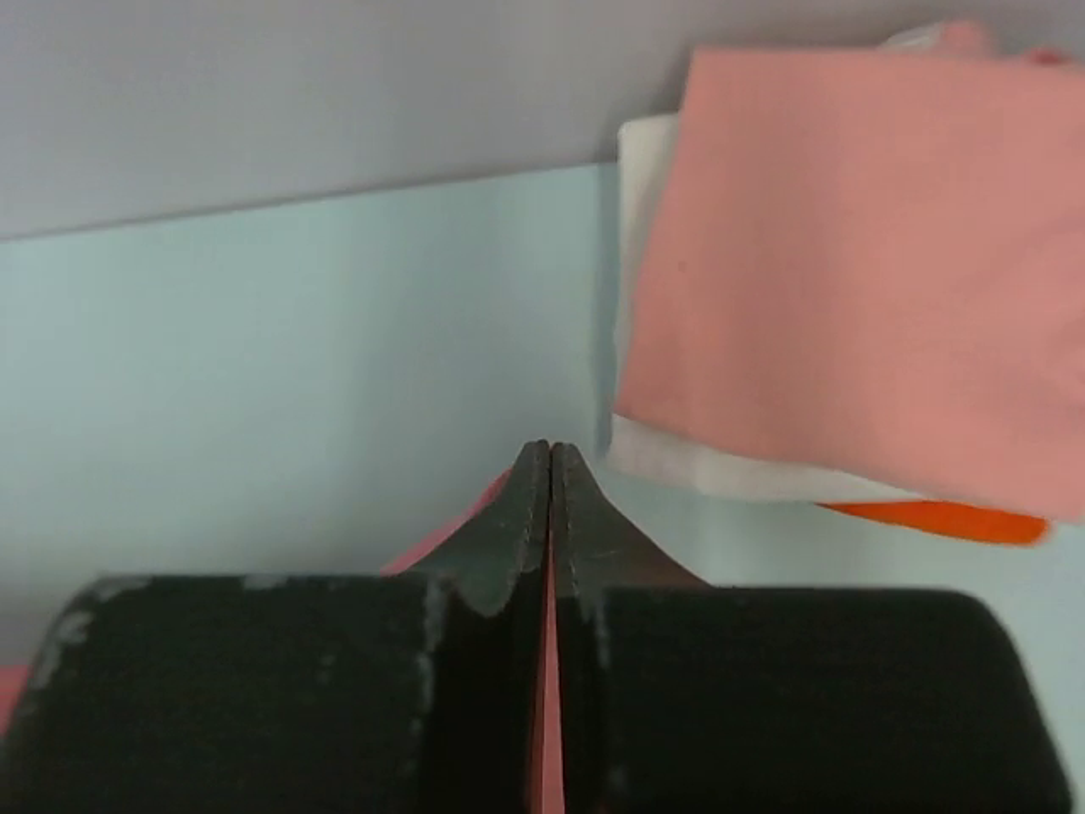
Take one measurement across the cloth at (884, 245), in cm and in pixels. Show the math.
True span ~ 22.3 cm
Edge pixels: (846, 470), (917, 55)
Apparent span = sqrt((917 - 846)**2 + (470 - 55)**2) = 421 px
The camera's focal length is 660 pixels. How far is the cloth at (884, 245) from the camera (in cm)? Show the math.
Distance = focal length * true span / apparent span = 660 * 22.3 / 421 = 35.0 cm
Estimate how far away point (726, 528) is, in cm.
42.9
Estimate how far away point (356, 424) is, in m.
0.474
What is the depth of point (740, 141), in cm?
35.9
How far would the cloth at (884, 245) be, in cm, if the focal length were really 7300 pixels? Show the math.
Distance = focal length * true span / apparent span = 7300 * 22.3 / 421 = 386.7 cm
